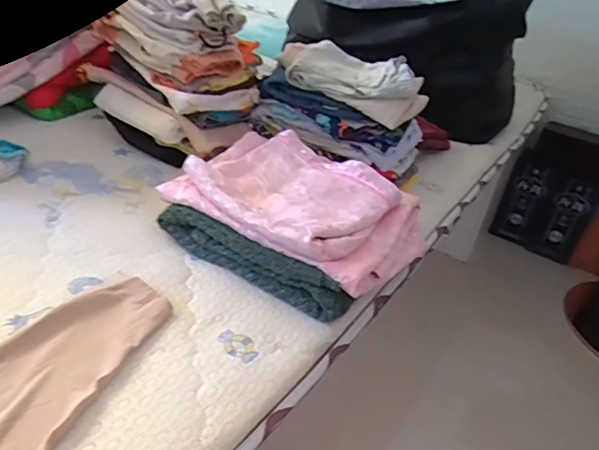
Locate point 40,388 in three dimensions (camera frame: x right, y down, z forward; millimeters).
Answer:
(-246, 155, 460)

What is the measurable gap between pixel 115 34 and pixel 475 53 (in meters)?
0.77

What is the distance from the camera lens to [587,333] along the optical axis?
67.36 inches

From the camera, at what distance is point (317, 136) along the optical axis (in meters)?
0.85

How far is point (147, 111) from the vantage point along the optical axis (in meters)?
0.84

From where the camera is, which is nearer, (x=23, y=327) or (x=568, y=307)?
(x=23, y=327)

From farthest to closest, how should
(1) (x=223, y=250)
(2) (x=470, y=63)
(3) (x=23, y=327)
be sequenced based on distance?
1. (2) (x=470, y=63)
2. (1) (x=223, y=250)
3. (3) (x=23, y=327)

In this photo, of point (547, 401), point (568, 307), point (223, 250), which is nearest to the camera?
point (223, 250)

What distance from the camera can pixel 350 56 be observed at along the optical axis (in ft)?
2.96

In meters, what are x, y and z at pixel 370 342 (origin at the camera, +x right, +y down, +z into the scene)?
(0.228, 0.379, 1.553)

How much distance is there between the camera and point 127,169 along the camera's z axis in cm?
83.9

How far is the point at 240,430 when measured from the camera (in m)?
0.47

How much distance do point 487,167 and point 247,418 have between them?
78.6 cm

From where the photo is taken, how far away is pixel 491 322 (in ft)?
4.81

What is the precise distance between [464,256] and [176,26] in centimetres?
122.7

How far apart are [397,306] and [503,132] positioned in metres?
0.60

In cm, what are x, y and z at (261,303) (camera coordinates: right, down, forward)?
(-4.7, 9.8, 59.8)

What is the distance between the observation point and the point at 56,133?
3.072 feet

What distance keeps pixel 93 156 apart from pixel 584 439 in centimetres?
137.4

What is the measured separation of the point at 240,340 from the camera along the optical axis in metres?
0.54

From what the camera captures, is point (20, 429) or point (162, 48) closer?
point (20, 429)

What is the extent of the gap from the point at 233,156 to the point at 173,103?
15.2 cm

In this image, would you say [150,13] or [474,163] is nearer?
[150,13]
